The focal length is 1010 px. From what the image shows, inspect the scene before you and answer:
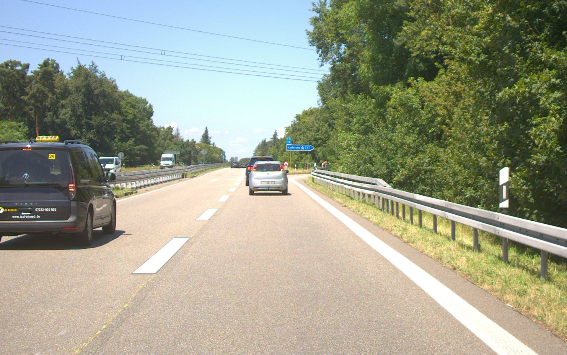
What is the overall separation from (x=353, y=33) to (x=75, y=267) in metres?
36.6

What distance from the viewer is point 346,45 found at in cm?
6071

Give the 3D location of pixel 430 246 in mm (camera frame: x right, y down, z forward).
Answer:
(2772, 1336, 18851)

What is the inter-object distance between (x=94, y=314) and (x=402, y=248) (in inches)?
356

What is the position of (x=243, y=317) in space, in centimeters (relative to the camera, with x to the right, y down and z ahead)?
(-38, 143, 1011)

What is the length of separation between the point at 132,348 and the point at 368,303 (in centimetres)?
361

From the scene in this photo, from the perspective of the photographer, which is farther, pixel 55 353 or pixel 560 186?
pixel 560 186

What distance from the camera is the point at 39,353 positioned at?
8140 mm

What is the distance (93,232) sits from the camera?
1715 centimetres

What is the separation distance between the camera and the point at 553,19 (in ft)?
46.9

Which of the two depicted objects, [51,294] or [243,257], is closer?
[51,294]

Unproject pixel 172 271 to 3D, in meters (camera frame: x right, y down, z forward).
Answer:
(-1.54, 1.36, 14.30)

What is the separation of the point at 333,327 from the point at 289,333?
2.12 ft

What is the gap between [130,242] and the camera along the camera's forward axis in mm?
19609

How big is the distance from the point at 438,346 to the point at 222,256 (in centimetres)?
859

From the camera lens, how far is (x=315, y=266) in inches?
595

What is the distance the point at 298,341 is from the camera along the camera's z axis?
8.72 metres

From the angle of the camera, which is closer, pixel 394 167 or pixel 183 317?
pixel 183 317

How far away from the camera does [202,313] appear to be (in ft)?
34.4

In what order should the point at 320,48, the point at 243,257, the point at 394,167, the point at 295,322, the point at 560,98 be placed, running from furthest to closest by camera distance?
the point at 320,48 → the point at 394,167 → the point at 243,257 → the point at 560,98 → the point at 295,322

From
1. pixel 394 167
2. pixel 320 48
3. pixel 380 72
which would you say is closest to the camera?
pixel 394 167

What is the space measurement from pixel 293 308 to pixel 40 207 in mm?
5933

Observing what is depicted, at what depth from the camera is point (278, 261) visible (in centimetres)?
1606
